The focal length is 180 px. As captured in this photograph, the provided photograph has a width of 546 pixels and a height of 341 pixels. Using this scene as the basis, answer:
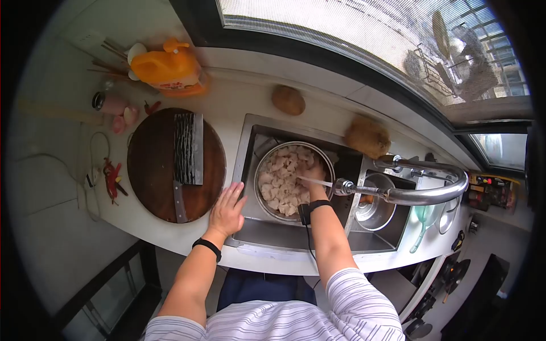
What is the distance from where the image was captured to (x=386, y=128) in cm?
46.5

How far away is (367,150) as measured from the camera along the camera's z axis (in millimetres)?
479

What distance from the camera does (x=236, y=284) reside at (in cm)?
52.0

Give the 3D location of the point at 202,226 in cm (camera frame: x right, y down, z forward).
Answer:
(-21.3, 18.1, 48.8)

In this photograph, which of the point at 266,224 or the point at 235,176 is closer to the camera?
the point at 235,176

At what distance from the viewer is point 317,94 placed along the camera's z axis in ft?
1.490

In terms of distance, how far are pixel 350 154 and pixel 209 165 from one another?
0.583m

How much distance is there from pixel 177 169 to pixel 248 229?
0.374 m

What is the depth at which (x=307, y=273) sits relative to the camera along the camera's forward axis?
52.0 centimetres

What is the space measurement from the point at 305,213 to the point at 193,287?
38.3cm

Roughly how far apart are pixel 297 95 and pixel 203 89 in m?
0.267

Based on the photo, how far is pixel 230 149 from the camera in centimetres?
48.6

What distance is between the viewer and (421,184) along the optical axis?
1.822 ft

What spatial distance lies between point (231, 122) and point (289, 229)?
502 mm

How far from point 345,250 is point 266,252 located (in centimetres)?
26.1

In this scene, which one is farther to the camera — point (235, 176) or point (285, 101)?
point (235, 176)

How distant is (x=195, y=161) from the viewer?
434 mm

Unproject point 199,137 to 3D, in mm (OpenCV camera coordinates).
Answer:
(-194, -80, 434)

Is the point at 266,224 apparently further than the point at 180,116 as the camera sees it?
Yes

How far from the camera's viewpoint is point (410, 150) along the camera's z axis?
52.9 centimetres

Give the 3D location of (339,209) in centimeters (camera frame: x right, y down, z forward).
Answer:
(24.3, 15.0, 58.4)
